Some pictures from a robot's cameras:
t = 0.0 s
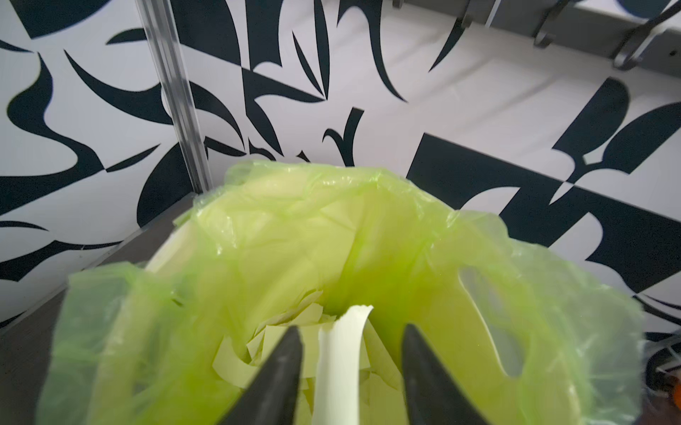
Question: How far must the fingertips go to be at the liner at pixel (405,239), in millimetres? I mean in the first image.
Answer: 165 millimetres.

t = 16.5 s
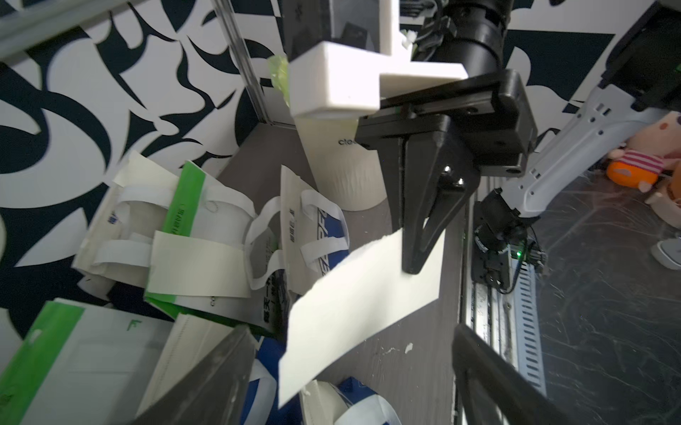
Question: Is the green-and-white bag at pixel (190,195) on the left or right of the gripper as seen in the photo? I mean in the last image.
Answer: Left.

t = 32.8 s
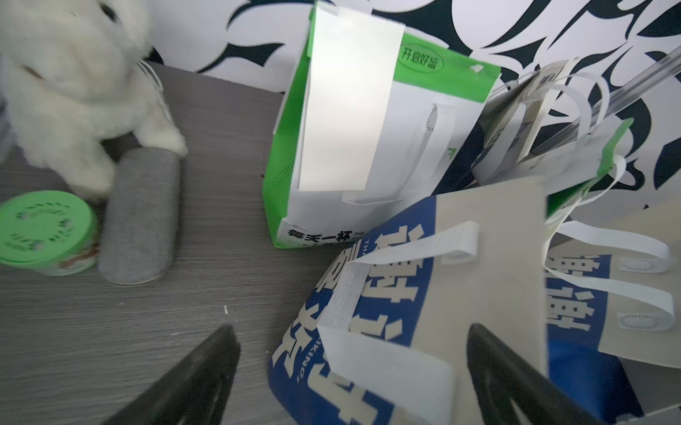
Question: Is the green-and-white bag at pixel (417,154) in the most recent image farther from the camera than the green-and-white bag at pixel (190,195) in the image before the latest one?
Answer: No.

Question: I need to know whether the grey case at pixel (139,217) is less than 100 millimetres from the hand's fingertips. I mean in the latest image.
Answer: No.

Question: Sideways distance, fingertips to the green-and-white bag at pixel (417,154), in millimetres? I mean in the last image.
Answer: 70 millimetres to the right.

